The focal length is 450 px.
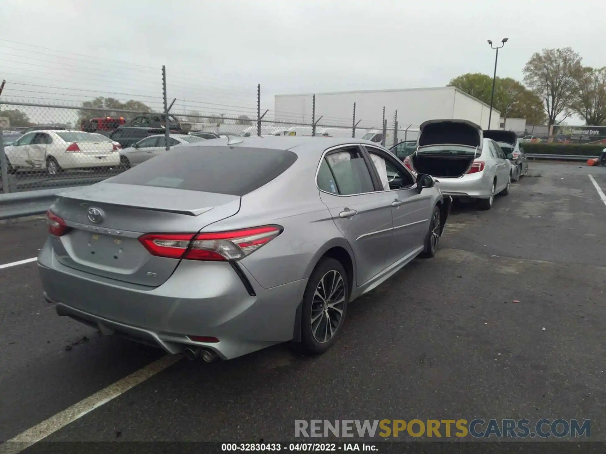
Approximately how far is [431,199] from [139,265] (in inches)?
149

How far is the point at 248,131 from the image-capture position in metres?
16.4

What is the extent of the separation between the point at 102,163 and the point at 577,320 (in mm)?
9674

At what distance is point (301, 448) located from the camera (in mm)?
2396

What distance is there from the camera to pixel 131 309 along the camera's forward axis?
8.41 feet

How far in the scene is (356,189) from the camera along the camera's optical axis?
3.85 meters

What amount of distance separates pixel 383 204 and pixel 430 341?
4.15 ft

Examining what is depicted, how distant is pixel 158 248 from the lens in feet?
8.18

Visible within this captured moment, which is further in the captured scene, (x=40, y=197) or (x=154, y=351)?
(x=40, y=197)

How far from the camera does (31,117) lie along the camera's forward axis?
315 inches

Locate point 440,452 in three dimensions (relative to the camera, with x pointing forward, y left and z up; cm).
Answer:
(239, -74, -121)

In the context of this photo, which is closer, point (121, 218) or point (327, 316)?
point (121, 218)

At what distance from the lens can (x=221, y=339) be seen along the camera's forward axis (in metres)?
2.52

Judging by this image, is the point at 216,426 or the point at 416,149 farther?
the point at 416,149

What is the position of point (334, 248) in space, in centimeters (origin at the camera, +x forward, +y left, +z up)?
(328, -23, -16)

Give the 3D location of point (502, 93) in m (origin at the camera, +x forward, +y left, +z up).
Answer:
(79.00, -35.45, 23.65)

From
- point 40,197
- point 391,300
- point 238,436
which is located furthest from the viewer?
point 40,197

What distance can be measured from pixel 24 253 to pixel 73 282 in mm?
3814

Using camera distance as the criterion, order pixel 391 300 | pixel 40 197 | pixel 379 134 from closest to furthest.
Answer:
1. pixel 391 300
2. pixel 40 197
3. pixel 379 134

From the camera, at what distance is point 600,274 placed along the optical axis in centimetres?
540

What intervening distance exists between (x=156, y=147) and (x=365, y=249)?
10455mm

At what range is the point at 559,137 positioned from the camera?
34344 mm

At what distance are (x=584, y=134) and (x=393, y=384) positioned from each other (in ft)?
124
